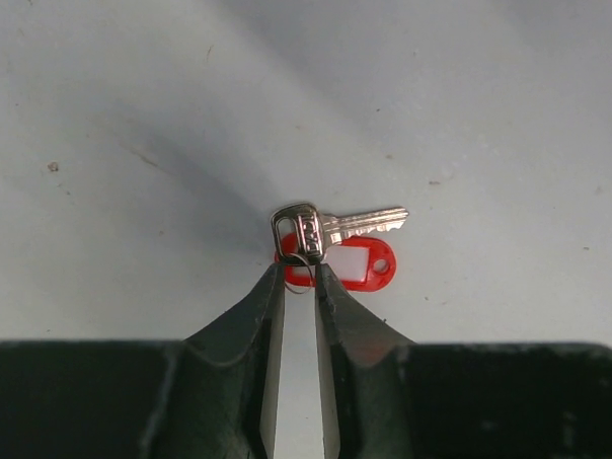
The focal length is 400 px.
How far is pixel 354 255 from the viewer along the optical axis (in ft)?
0.53

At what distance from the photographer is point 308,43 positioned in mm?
136

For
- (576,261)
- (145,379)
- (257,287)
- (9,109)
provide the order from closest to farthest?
(145,379) → (257,287) → (9,109) → (576,261)

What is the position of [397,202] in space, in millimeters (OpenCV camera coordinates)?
(36, -11, 155)

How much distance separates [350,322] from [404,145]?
8.1cm

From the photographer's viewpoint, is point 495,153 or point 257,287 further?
point 495,153

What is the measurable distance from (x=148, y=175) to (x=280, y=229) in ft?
0.18

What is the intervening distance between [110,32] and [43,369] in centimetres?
13.6

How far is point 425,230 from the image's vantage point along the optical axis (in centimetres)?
15.8

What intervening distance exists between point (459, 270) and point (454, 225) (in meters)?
0.02

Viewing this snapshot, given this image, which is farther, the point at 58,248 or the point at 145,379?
the point at 58,248

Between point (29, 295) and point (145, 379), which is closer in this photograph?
point (145, 379)

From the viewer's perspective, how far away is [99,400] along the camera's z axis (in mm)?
32

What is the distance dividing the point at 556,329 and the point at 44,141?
22.5cm

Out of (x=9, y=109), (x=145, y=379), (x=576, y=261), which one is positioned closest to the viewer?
(x=145, y=379)

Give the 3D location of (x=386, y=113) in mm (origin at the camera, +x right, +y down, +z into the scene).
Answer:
(29, -42, 144)

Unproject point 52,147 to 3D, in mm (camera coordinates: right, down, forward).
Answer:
(-96, -31, 147)

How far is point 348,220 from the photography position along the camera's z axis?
6.13 inches

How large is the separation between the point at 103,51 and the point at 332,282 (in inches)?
4.42

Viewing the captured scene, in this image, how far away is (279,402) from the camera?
186 mm

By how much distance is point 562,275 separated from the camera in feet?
0.54

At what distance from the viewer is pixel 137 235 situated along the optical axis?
0.16 metres

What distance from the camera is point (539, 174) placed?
0.15 metres
